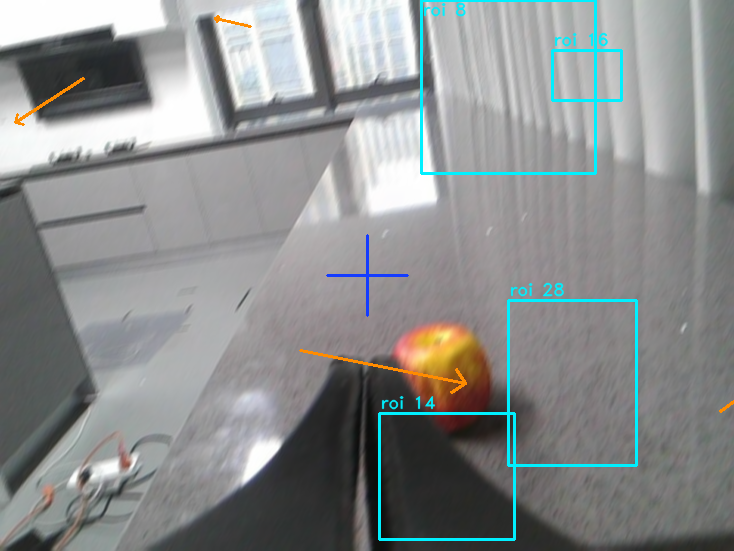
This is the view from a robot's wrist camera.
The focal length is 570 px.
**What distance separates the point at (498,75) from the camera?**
About 1974 mm from the camera.

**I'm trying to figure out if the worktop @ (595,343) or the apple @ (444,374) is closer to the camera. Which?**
The apple is nearer the lens.

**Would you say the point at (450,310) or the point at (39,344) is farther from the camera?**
The point at (39,344) is the farther one.

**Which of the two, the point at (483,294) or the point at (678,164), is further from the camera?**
The point at (678,164), I'd say.

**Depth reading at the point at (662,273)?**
607 mm from the camera.

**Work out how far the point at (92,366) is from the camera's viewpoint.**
I'd estimate 2751 mm.

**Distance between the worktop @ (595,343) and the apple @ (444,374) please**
Approximately 182 mm.

